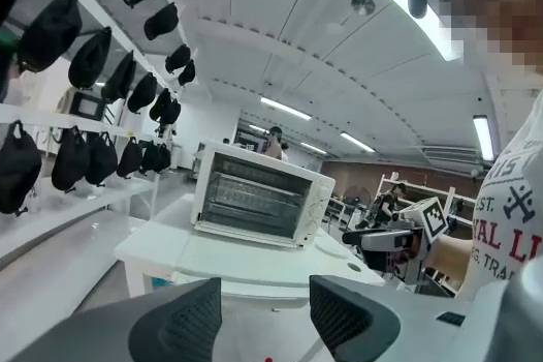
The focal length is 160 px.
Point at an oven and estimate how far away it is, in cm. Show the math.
Location: (257, 194)
Edge pixels: (196, 184), (323, 212)
Size in the image = √((323 − 196)² + (212 − 184)²) = 130 px
Physical size ≈ 41.4 cm
Depth = focal length × physical size ÷ size in the image = 160 × 41.4 ÷ 130 = 51.0 cm
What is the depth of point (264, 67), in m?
2.37
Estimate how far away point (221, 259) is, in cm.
35.8
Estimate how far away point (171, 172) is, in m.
3.98
